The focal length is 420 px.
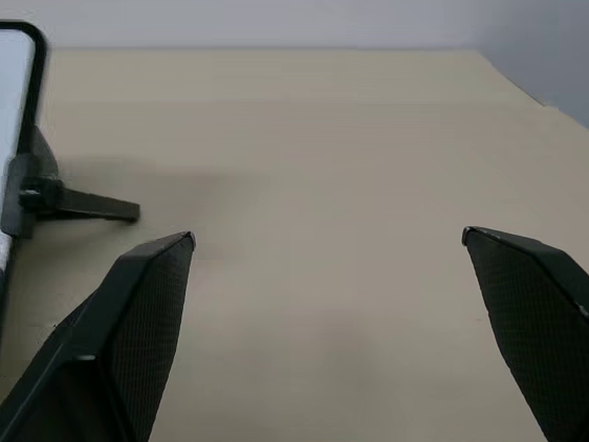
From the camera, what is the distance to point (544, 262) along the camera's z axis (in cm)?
7.5

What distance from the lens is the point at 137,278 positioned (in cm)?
6.9

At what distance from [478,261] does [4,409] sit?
0.09 m

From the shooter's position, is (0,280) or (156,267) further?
(0,280)

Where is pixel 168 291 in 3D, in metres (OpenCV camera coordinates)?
(-0.025, 0.014, 0.083)

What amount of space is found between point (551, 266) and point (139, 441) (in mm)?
77

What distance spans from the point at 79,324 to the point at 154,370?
2.0 centimetres

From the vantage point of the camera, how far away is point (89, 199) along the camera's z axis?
0.20 m

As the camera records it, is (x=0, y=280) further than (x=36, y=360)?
Yes

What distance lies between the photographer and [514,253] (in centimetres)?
8.1

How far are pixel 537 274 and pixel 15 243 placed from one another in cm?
18.4

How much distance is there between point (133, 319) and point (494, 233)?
7.7 cm

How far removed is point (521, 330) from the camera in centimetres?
8.1

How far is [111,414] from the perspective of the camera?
0.210 ft

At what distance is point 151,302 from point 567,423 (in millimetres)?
73

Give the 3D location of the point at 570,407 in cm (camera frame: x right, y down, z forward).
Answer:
(4.5, 3.1, 6.9)

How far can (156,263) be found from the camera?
0.07m

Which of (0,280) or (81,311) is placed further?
(0,280)

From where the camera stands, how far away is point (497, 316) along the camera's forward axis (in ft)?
0.30

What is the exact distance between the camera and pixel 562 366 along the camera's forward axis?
0.07 meters

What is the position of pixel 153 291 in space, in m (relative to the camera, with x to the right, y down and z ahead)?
(-0.025, 0.013, 0.074)
